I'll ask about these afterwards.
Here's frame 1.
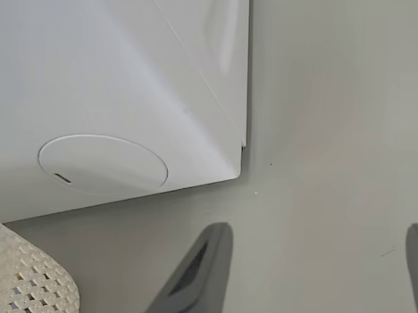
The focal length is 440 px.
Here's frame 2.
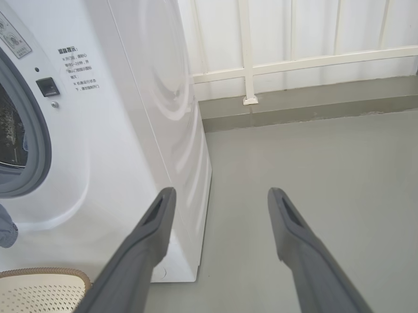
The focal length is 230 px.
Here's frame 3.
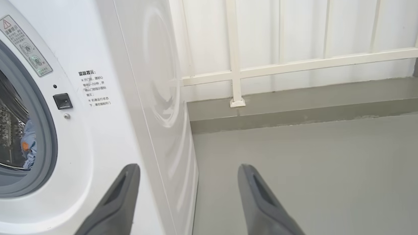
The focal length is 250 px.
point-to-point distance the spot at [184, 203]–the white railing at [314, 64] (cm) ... 78.4
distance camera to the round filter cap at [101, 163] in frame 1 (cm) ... 41.0
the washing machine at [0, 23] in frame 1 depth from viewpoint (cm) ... 27.7
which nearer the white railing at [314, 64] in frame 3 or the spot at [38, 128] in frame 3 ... spot at [38, 128] in frame 3
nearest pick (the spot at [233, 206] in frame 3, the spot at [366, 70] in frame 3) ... spot at [233, 206] in frame 3
